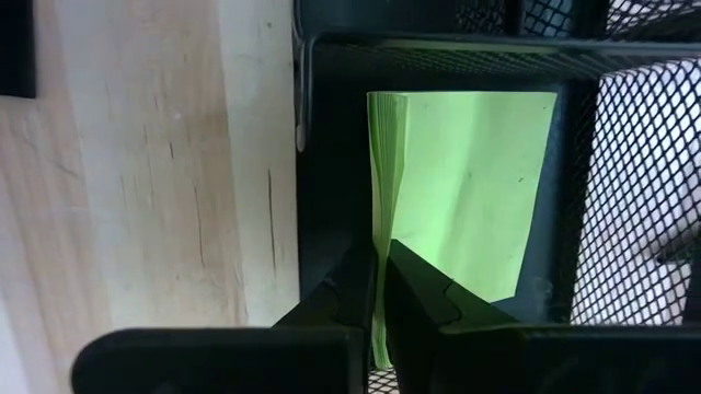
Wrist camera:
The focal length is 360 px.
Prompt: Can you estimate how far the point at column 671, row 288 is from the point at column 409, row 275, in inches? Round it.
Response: 6 in

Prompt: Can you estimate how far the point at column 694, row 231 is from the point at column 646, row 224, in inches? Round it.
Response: 1 in

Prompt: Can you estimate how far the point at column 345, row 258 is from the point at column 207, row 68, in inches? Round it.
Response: 3 in

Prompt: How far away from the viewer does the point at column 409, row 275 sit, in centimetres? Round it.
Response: 8 cm

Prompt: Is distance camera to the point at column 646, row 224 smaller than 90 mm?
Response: no

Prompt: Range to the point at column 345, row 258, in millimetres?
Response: 89 mm

